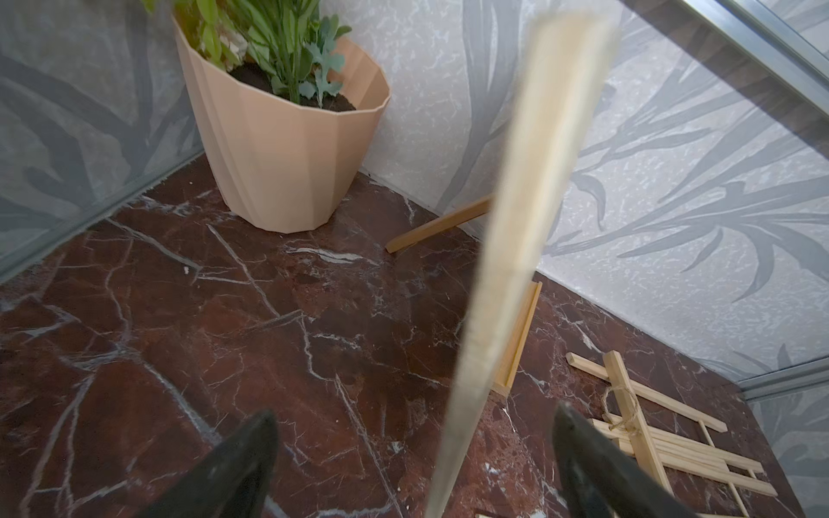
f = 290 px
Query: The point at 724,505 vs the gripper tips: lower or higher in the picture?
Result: lower
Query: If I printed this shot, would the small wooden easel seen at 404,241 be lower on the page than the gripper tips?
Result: no
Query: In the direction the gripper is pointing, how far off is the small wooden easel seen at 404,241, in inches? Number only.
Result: 12.7
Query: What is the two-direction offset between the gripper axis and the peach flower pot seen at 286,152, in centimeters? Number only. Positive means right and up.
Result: [-11.7, 4.8]
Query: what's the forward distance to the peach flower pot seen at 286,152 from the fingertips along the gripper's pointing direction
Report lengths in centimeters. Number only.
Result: 22.0
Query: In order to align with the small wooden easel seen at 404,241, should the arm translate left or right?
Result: left
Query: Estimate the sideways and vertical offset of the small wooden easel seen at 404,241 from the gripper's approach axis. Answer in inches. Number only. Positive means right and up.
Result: [-0.5, -3.3]
